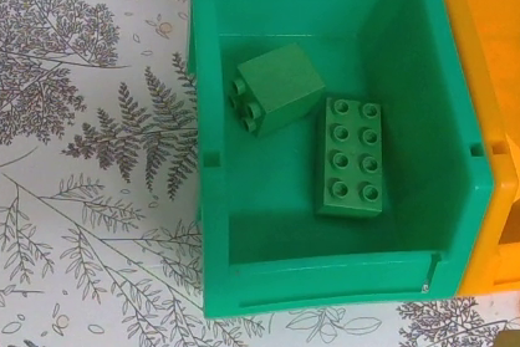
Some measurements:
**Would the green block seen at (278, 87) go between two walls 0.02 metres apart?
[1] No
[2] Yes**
1

